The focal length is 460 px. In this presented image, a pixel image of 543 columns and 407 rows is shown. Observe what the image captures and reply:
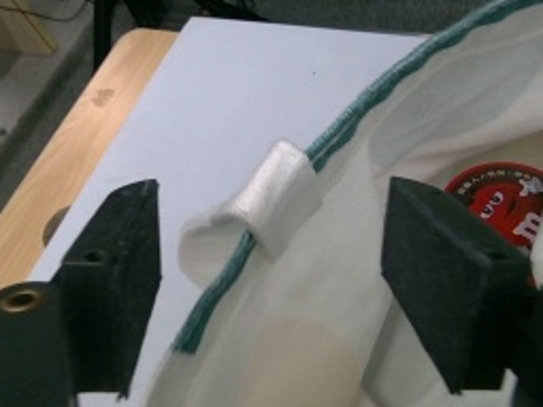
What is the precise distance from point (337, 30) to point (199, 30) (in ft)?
0.463

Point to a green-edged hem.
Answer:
(350, 124)

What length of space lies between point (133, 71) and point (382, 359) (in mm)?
378

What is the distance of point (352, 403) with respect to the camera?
0.831ft

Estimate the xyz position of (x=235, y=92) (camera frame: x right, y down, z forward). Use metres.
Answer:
(-0.033, -0.100, 0.413)

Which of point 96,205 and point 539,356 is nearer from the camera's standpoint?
point 539,356

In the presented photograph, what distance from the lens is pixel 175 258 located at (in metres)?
0.345

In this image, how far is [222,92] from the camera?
1.363 feet

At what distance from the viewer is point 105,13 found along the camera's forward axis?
3.981 feet

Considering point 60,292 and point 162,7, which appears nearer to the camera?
point 60,292

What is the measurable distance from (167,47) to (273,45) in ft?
0.435

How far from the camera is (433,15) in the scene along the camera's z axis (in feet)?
4.021

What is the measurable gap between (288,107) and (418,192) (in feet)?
1.002

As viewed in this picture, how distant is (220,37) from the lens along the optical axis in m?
0.451

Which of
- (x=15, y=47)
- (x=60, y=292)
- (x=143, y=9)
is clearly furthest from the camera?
(x=15, y=47)

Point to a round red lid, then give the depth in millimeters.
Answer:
(507, 197), 241 millimeters

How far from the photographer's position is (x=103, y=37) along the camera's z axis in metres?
1.235

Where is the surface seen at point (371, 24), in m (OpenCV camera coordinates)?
(0.263, -0.476, 1.239)

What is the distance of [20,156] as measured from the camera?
127.6 cm
